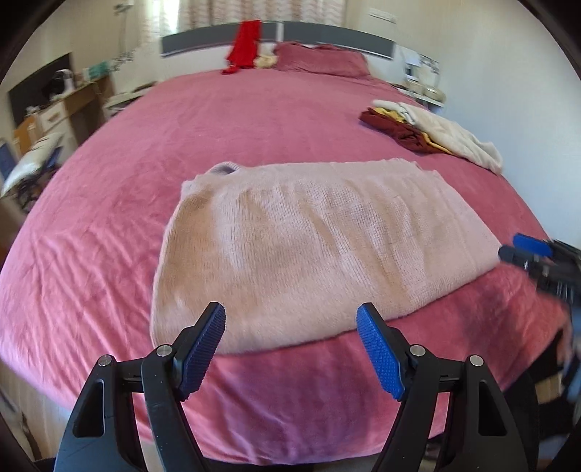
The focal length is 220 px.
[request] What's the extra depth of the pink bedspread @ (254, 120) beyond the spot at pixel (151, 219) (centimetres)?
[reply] 21.3
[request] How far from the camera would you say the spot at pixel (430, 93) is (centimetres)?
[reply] 132.9
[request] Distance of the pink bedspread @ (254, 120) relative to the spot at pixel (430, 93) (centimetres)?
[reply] 189.2
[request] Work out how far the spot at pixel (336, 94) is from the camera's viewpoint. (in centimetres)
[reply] 71.1
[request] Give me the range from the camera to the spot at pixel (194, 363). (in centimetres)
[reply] 7.0
